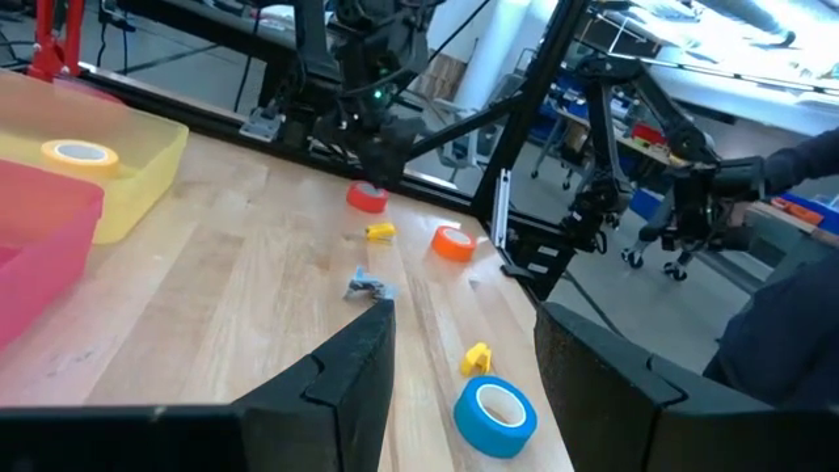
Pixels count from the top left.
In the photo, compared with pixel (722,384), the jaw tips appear higher.
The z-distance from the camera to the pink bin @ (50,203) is 31 centimetres.
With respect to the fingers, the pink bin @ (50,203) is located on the left.
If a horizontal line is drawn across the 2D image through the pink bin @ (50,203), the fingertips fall below it.
